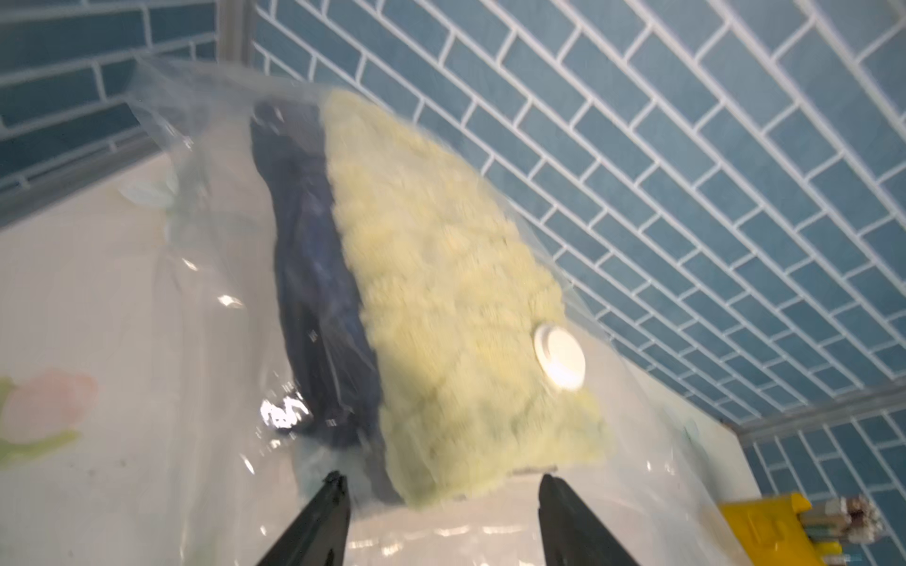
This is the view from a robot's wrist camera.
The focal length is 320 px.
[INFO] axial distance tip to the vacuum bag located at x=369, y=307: 95 mm
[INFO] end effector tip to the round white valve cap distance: 171 mm
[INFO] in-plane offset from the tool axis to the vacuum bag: Left 41 mm and up 6 mm
